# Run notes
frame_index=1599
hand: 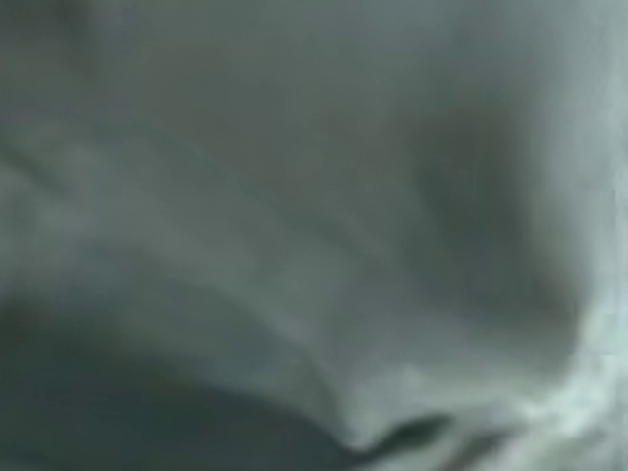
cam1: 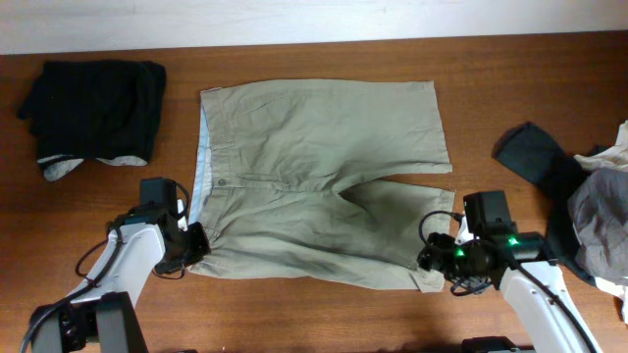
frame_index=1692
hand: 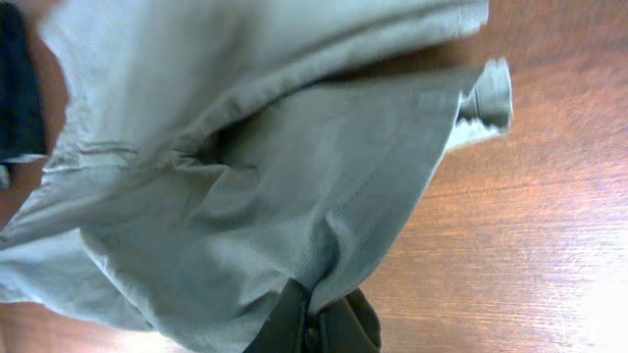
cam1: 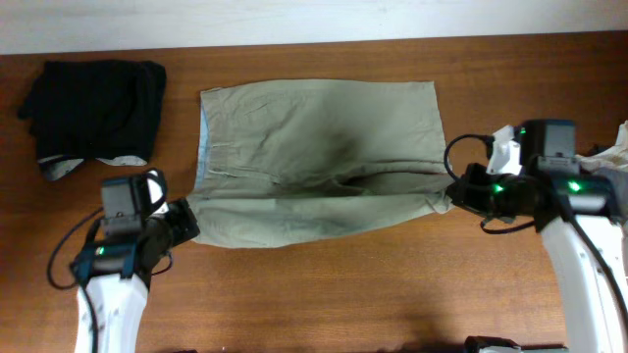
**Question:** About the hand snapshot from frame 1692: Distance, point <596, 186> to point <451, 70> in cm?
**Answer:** 12.7

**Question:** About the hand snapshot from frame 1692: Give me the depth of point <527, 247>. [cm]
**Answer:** 23.6

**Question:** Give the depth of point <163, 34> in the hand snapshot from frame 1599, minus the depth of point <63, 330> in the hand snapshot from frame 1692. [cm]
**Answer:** -45.5

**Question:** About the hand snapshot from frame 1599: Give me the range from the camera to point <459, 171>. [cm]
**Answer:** 13.4

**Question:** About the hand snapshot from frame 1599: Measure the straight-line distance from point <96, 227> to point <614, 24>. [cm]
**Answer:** 9.9

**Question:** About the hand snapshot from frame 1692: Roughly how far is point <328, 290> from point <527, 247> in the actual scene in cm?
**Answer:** 22.4

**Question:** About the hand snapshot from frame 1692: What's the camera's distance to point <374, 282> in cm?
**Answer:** 29.6

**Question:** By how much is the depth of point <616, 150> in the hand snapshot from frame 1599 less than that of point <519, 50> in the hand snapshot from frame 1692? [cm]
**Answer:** 10.1

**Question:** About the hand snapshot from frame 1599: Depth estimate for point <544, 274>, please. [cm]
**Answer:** 13.2

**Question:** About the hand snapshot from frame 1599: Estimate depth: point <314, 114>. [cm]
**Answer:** 14.1

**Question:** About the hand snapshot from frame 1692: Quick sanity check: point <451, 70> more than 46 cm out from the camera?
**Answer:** no

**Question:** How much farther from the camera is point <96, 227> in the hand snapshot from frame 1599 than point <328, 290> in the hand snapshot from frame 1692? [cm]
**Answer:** 8.2

